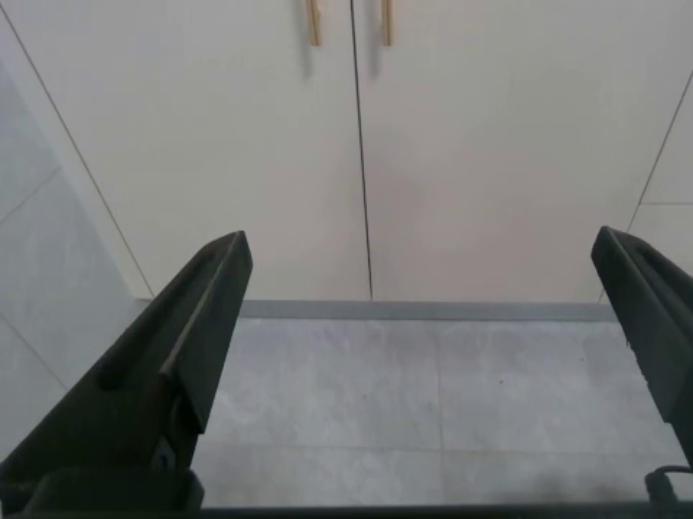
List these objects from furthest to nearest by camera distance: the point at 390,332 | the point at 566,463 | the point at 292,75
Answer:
the point at 390,332 > the point at 566,463 > the point at 292,75

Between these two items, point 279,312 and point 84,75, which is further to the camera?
point 279,312

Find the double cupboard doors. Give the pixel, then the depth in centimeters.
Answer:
(363, 130), 63.2 centimeters

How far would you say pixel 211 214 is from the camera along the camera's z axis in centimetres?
75.6

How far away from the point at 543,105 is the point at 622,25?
0.120 meters

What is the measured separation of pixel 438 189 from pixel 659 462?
580 mm

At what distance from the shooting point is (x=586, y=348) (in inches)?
34.99

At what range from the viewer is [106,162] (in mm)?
706

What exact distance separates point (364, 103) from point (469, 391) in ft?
1.805

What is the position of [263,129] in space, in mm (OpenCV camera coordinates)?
(-110, -175, 644)

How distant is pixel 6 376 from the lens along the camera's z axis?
0.632 meters

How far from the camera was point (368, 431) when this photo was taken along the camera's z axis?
2.690 ft

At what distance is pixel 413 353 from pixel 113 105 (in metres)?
0.649

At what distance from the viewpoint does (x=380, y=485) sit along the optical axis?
75.3 cm

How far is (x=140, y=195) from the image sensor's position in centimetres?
74.2

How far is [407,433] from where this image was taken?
2.660ft

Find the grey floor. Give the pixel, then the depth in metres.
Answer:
(407, 389), 0.872 metres

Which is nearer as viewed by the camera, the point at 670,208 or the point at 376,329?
the point at 670,208

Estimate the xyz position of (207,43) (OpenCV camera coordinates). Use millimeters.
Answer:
(-163, -255, 574)
